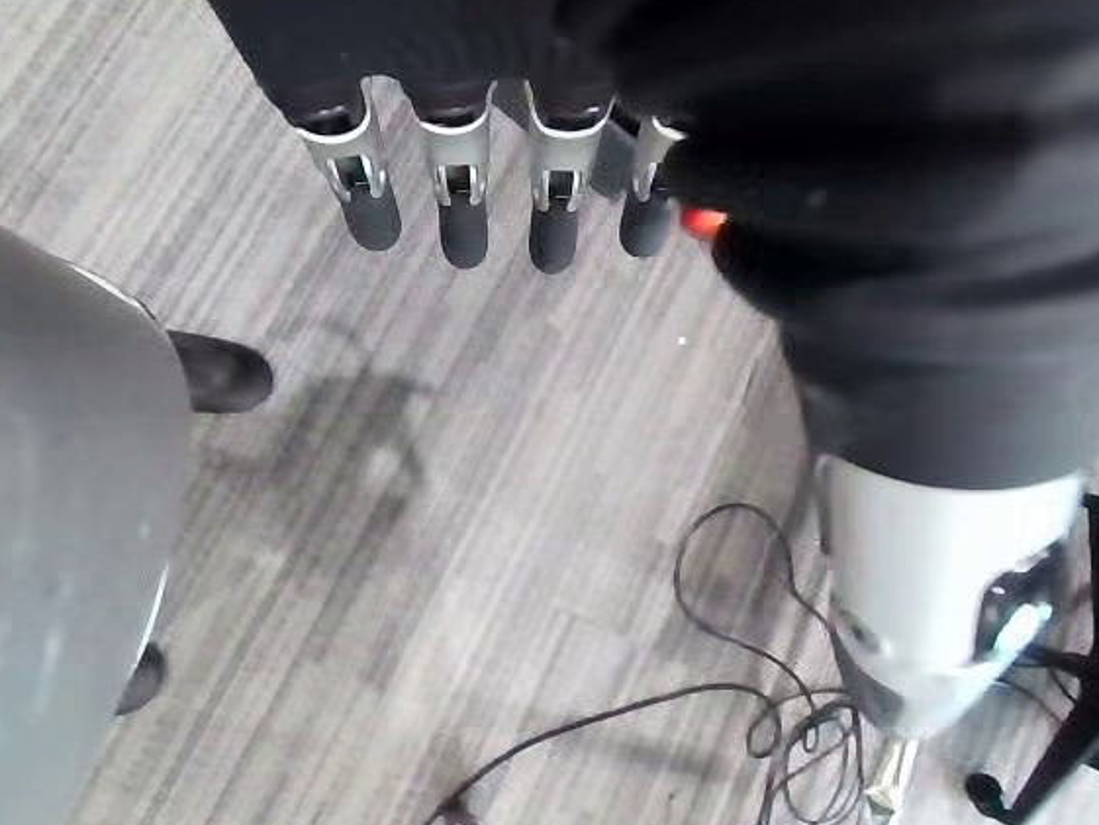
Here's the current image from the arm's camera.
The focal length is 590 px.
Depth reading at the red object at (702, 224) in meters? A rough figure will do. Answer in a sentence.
Relative to the camera, the red object at (702, 224) sits at a depth of 0.70 meters.
